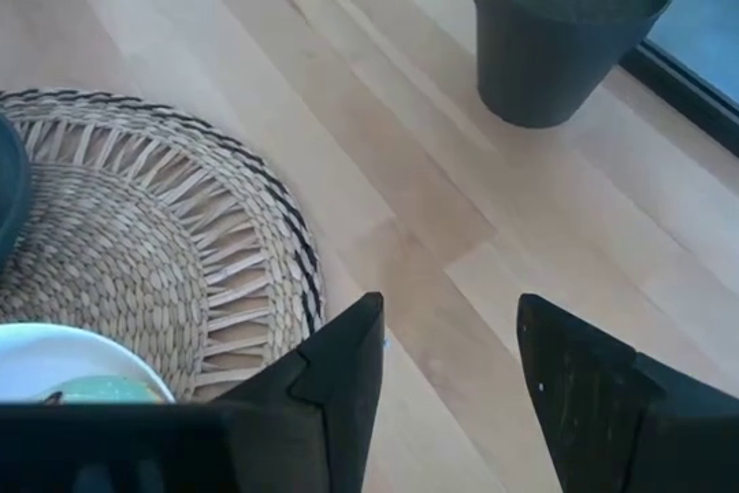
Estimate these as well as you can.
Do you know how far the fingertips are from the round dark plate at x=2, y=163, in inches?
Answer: 12.3in.
